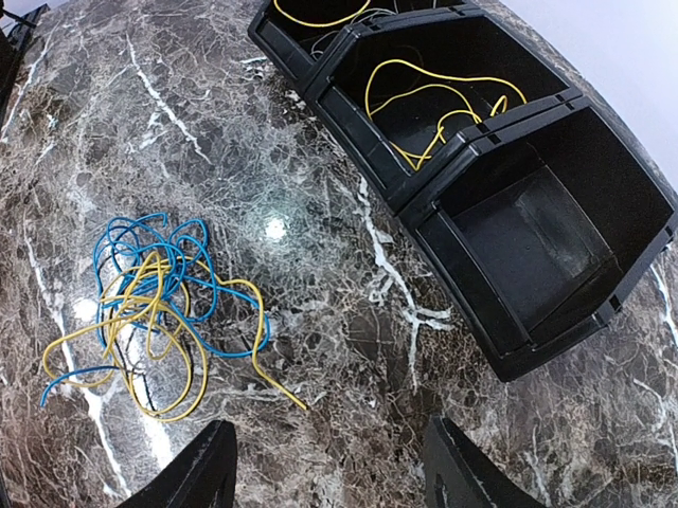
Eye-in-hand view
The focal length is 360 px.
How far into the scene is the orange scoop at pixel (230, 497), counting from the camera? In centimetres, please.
Not visible
